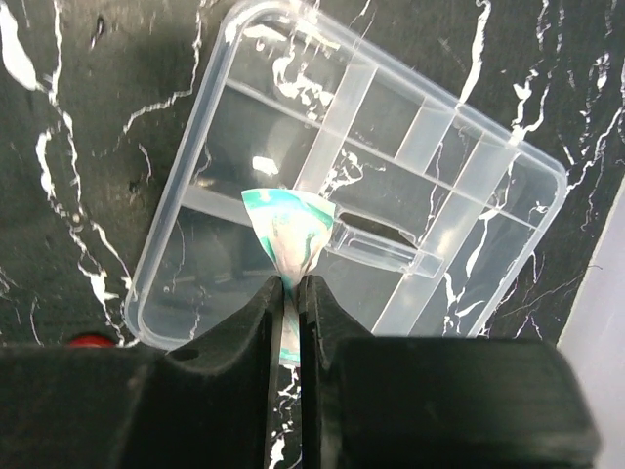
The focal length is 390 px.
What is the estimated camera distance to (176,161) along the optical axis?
168 mm

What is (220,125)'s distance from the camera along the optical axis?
168mm

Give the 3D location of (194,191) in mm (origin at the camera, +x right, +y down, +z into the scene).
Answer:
(-54, -21, 176)

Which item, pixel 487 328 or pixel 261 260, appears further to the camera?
pixel 487 328

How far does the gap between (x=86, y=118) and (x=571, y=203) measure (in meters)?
0.289

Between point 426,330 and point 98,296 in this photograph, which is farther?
point 426,330

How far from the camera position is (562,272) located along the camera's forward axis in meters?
0.288

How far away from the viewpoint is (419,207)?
8.66 inches

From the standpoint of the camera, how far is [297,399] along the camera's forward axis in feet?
0.834

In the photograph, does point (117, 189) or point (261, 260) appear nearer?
point (117, 189)

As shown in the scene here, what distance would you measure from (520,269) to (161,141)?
0.809ft

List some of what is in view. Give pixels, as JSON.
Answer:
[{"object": "clear divided tray", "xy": [410, 128]}]

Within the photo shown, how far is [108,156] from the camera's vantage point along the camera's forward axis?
0.522ft

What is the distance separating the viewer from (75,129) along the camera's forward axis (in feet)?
0.496

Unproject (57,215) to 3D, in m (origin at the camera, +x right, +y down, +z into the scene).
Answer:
(-0.109, -0.010, 0.162)

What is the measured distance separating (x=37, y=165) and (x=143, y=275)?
64mm

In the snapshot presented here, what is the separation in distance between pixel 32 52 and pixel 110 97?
2.7 centimetres

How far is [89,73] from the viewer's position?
145 millimetres
